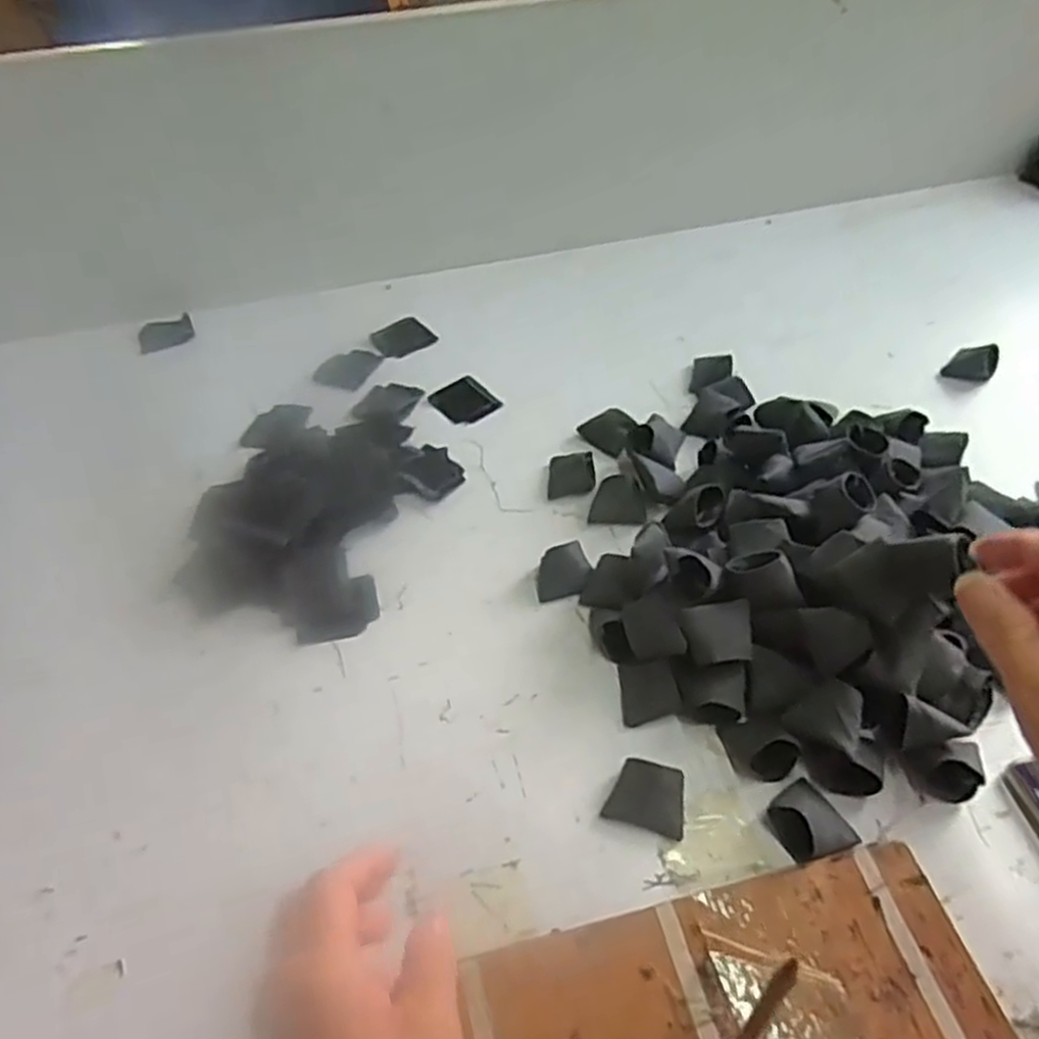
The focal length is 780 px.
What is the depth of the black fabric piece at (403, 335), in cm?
77.6
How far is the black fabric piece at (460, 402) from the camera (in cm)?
69.9
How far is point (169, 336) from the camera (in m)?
0.79
